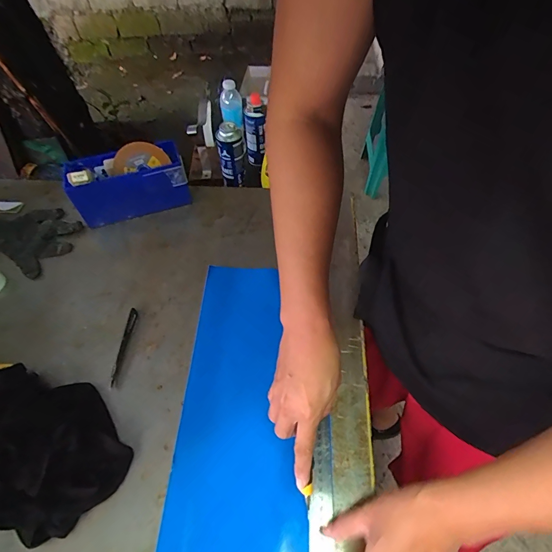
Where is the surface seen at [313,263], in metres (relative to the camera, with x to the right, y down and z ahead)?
(0.041, -0.014, 0.388)

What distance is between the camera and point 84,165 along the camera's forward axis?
0.66 metres

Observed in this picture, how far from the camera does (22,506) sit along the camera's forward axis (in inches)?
15.95

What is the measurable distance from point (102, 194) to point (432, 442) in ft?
2.24

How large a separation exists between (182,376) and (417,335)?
0.33 meters

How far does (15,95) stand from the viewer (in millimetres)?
1422

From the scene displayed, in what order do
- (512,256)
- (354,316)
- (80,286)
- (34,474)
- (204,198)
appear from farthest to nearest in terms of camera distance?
(204,198) > (80,286) > (354,316) > (34,474) > (512,256)

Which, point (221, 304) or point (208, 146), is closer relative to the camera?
point (221, 304)

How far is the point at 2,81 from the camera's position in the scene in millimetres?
1350

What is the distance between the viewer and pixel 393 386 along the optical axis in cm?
59.8

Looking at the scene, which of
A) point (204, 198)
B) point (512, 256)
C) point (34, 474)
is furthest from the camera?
point (204, 198)

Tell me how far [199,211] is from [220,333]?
0.29 m

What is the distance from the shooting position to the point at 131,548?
1.345ft

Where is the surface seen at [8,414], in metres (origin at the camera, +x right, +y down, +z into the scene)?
(-0.345, 0.178, 0.459)

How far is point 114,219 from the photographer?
69.4cm

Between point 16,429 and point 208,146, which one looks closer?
point 16,429

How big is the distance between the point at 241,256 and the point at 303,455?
378mm

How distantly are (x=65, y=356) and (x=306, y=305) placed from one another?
39.9 centimetres

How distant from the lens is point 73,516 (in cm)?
41.8

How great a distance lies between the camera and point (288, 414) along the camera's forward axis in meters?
0.40

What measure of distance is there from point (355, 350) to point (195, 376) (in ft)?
0.79

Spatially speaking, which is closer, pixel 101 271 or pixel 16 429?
pixel 16 429

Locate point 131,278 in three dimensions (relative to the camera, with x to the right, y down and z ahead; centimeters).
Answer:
(-26.1, 0.4, 64.4)
